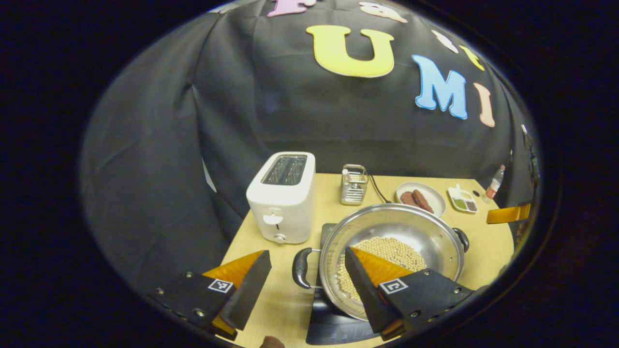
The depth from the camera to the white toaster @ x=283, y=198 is 26.2 centimetres.
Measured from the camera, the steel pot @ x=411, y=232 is 26.9 centimetres away.
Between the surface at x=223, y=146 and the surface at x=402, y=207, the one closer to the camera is the surface at x=402, y=207.
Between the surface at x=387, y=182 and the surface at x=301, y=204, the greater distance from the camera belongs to the surface at x=387, y=182.
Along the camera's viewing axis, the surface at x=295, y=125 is 55.3 centimetres out.
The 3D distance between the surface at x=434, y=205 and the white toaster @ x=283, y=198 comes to 53.4 centimetres.
